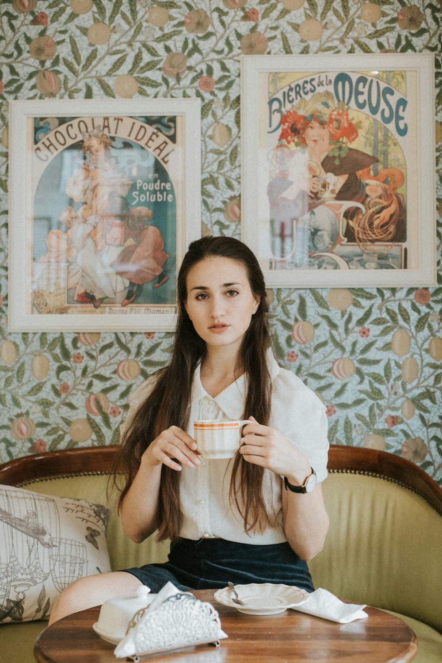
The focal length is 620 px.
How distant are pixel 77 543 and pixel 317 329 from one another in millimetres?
1115

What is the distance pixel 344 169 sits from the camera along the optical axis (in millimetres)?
2311

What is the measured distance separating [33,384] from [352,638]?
5.23 ft

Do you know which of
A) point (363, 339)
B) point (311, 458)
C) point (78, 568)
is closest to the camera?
point (311, 458)

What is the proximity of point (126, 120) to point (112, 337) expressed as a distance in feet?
2.69

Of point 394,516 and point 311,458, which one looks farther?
point 394,516

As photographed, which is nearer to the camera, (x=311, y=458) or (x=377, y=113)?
(x=311, y=458)

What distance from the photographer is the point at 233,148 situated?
7.63 ft

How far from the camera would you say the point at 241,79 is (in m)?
2.31

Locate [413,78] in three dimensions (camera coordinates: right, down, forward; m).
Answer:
(0.72, -0.94, 2.31)

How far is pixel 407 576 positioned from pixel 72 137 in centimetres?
193

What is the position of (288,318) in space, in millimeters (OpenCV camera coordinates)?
(251, -49, 2312)

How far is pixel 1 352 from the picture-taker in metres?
2.35

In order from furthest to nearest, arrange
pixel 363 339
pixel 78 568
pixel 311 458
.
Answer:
pixel 363 339, pixel 78 568, pixel 311 458

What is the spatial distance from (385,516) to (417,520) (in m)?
0.11

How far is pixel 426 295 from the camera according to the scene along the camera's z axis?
2295 mm

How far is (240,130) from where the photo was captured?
91.1 inches

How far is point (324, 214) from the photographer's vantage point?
90.8 inches

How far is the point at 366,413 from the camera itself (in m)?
2.30

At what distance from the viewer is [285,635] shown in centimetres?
111

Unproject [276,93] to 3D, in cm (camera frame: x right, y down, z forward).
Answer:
(21, -89, 232)

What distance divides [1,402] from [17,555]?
66cm

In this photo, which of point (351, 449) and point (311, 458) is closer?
point (311, 458)
